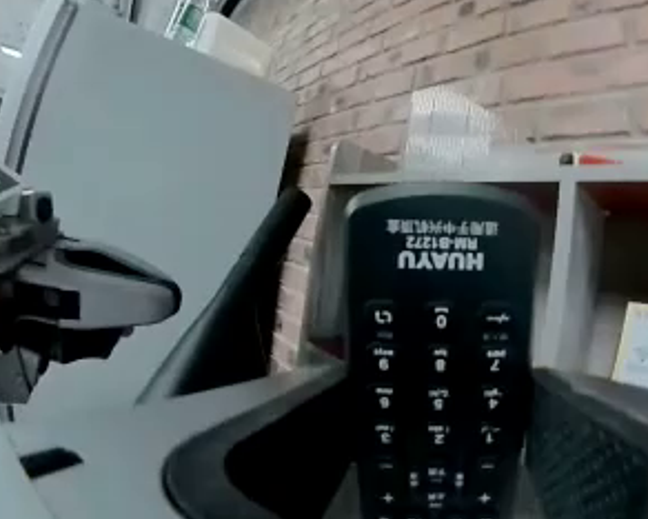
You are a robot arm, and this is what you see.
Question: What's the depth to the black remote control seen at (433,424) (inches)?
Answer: I'd say 3.5 in.

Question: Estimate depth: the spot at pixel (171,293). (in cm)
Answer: 24.1 cm, roughly.

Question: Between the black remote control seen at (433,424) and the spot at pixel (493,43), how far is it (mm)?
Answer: My estimate is 533 mm.

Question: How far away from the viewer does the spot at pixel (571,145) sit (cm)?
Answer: About 30.0 cm.

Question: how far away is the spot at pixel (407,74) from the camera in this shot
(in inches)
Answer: Approximately 21.8 in.

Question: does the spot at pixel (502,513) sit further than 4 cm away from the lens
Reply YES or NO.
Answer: YES

